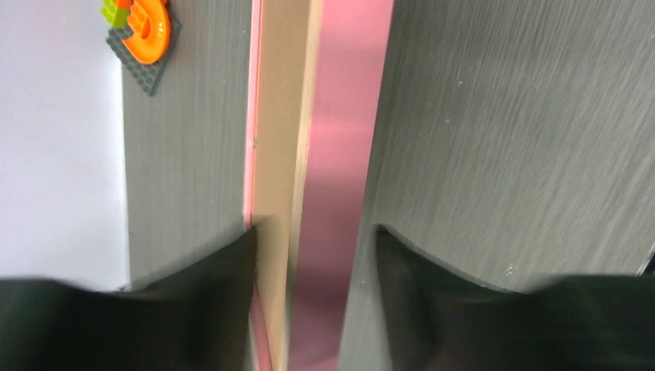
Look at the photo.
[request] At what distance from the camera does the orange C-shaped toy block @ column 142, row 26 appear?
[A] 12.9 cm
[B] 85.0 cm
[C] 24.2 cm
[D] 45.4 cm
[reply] D
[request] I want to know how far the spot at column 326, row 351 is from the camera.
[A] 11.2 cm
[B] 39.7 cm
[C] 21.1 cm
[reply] A
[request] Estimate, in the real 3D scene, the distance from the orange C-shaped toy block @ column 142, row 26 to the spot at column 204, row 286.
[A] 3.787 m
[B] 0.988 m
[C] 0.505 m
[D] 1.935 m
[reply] C
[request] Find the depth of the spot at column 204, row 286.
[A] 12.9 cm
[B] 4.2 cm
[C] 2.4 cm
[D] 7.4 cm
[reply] D
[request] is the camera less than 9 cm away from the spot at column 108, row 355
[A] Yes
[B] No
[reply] A
